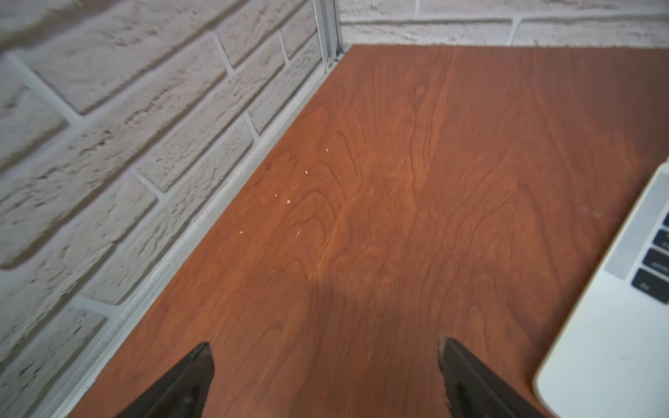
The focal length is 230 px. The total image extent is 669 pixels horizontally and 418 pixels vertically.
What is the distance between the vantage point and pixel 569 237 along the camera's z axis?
0.579 feet

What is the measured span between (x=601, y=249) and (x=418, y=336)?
0.478 feet

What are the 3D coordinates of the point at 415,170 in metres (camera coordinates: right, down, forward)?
(0.087, -0.041, 0.240)

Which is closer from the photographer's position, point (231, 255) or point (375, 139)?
point (231, 255)

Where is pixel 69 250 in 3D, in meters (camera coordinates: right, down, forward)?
(-0.230, 0.031, 0.206)

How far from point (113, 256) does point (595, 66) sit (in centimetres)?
57.7

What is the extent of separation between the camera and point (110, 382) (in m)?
0.185

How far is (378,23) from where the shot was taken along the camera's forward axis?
406 mm

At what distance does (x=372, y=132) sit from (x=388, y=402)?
0.246 meters

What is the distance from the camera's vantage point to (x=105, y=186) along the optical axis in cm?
21.6

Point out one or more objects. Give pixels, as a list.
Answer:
- laptop (615, 344)

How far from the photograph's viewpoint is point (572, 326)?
144 millimetres

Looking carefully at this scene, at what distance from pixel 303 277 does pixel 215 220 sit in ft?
0.410

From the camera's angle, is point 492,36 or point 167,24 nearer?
point 167,24

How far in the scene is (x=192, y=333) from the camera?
0.631 feet

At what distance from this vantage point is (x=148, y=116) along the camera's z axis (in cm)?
23.3

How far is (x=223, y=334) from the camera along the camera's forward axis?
18.6cm

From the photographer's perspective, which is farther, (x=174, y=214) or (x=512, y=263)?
(x=174, y=214)
